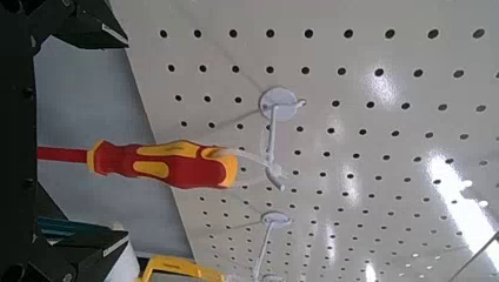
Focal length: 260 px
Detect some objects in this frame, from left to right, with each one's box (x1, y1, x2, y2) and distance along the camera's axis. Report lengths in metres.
1. red and yellow screwdriver: [38, 140, 238, 189]; 0.158 m
2. white pegboard: [114, 0, 499, 282]; 0.249 m
3. white pegboard hook: [253, 212, 292, 282]; 0.335 m
4. white pegboard hook: [260, 87, 306, 190]; 0.228 m

